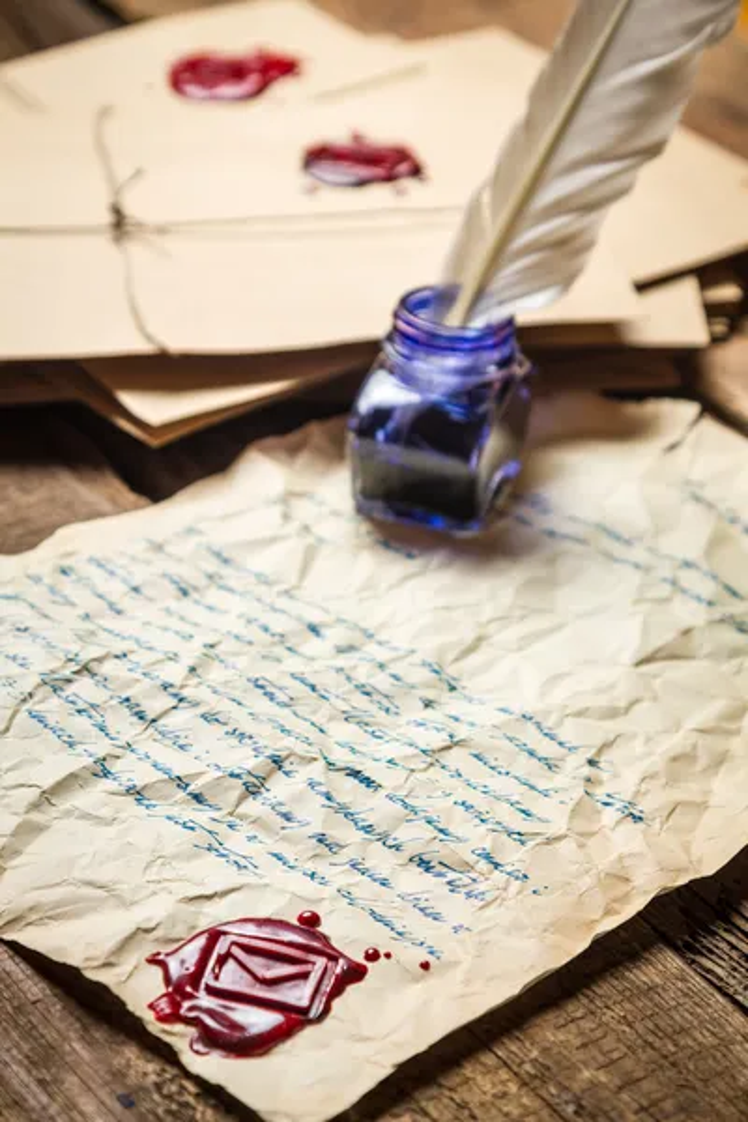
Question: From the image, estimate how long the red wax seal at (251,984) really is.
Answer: 4 cm

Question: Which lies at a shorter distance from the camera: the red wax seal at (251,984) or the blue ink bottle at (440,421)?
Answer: the red wax seal

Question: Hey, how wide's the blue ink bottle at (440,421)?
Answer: 4 cm

